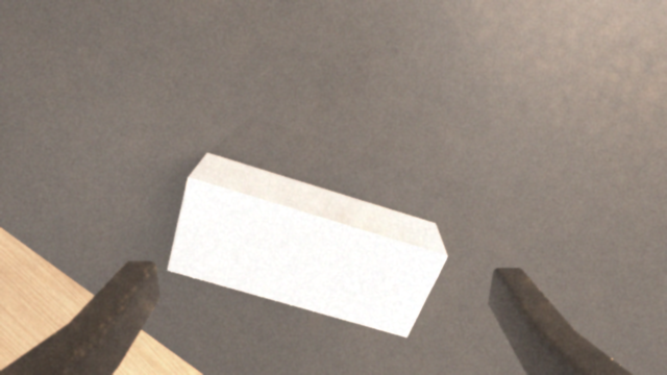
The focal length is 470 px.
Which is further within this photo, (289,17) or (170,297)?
(170,297)

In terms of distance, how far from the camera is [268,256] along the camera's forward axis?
179mm

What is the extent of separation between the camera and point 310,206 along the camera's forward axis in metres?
0.178

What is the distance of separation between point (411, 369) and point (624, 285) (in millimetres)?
106

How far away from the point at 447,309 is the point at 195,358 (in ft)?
0.414

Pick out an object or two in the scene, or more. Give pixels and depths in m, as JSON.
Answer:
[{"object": "block", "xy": [304, 246], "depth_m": 0.177}]

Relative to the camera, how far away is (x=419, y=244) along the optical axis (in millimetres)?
179

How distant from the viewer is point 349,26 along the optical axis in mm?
171

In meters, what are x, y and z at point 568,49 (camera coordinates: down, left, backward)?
(-0.050, -0.086, -0.173)

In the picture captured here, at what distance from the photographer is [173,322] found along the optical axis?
22.7 cm

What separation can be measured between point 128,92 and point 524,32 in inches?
5.89

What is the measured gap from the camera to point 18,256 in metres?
0.216

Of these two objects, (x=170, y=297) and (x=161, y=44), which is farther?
(x=170, y=297)

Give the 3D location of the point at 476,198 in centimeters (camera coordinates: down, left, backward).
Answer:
(0.5, -6.0, -19.8)

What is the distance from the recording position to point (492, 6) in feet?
0.549

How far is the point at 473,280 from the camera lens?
21.4cm
